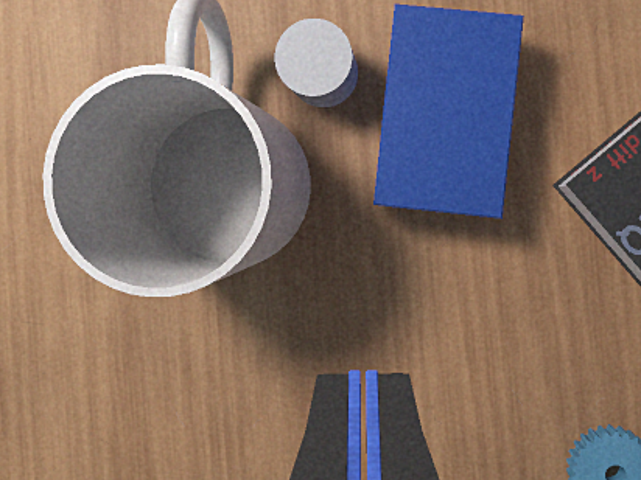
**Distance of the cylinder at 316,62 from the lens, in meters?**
It's about 0.271 m away.

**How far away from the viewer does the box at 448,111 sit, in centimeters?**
About 26.7 cm.

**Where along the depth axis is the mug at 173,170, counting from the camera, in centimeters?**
About 31.4 cm.

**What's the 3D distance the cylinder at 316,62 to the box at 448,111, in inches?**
Estimated: 2.3 in.

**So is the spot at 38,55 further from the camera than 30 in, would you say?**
no

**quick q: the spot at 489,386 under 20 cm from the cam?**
no

